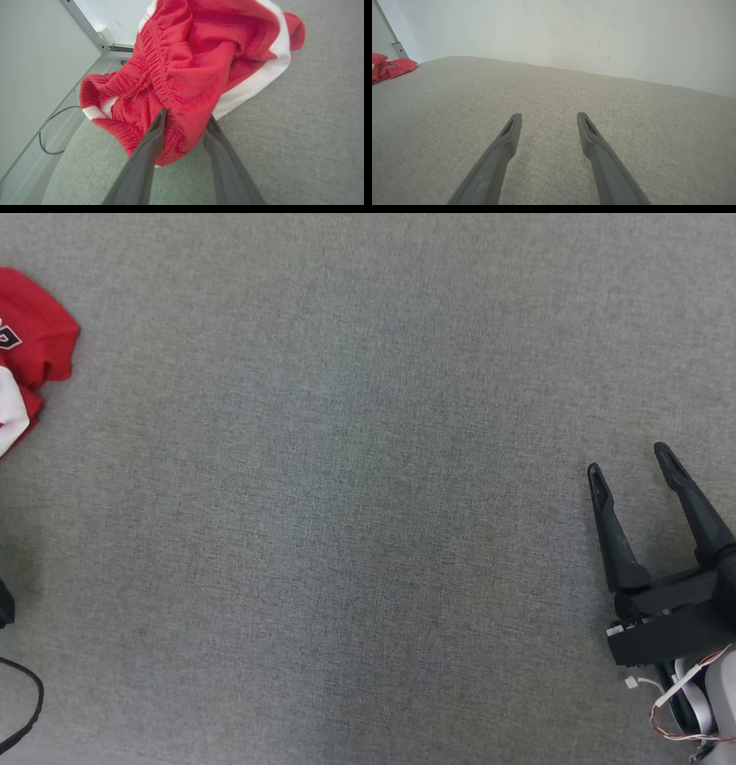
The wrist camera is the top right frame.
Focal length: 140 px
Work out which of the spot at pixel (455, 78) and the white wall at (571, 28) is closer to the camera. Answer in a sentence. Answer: The spot at pixel (455, 78) sits closer.
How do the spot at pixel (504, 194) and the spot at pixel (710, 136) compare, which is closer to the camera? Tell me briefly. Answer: the spot at pixel (504, 194)
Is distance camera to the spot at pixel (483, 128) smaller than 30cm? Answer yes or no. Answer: Yes.
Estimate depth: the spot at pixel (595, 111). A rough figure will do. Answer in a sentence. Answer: The depth is 16cm.
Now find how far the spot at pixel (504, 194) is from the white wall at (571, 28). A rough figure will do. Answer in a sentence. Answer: My estimate is 43cm.
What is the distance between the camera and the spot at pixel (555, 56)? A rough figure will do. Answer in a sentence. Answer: It's 45cm away.
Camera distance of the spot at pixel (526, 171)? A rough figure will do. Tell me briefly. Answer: Depth: 10cm.
